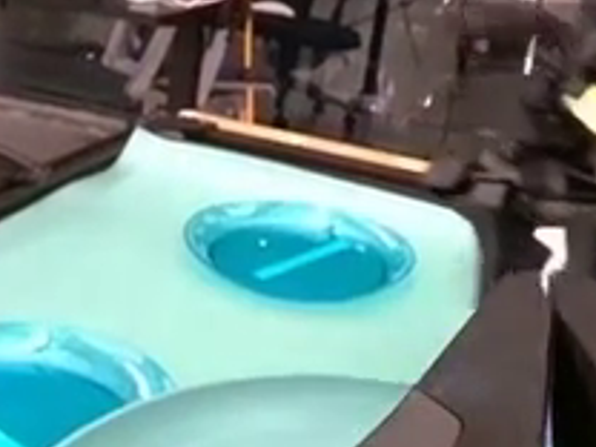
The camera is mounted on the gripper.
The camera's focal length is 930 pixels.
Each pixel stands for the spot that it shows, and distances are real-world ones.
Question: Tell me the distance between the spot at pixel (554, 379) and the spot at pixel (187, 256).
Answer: 55.6 centimetres

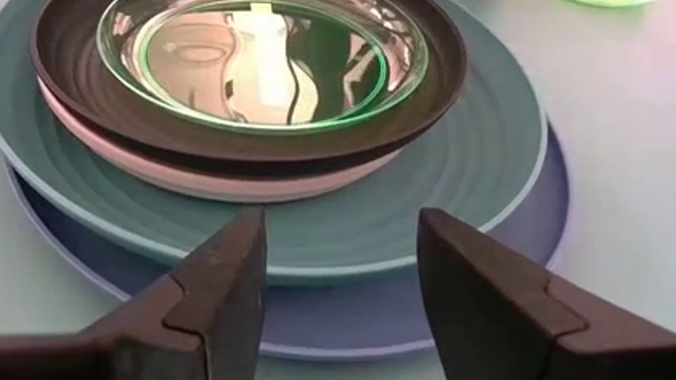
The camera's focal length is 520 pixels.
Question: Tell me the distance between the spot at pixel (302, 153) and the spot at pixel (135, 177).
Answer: 7.2 centimetres

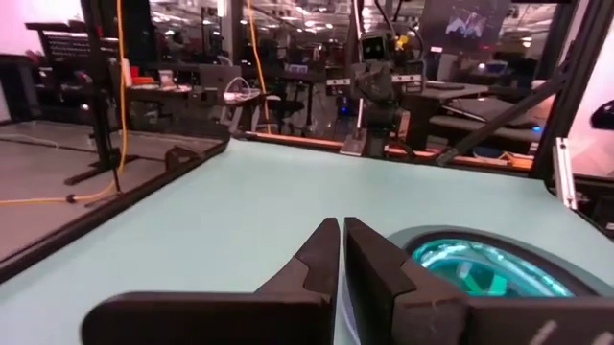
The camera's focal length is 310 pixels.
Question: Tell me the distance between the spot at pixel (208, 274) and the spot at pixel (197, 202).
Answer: 18.5 centimetres

